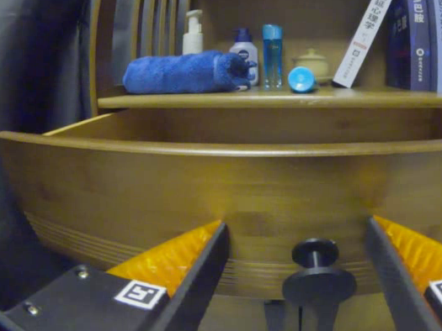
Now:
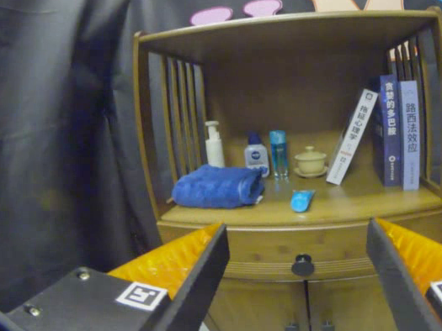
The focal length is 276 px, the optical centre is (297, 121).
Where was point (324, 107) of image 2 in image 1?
[330, 13]
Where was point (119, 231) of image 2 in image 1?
hidden
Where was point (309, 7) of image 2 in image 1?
out of view
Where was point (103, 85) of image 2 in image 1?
out of view
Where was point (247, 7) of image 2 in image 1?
out of view
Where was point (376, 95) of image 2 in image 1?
out of view
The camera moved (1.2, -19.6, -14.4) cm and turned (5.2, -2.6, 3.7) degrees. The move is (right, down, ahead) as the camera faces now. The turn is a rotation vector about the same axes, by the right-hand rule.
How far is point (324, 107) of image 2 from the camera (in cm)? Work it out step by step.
Match in image 1: (330, 13)
Lens distortion: too large to triangulate
Estimated depth ~ 77.4 cm
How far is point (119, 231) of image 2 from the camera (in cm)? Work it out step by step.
Match in image 1: hidden, so can't triangulate
Estimated depth ~ 71.7 cm
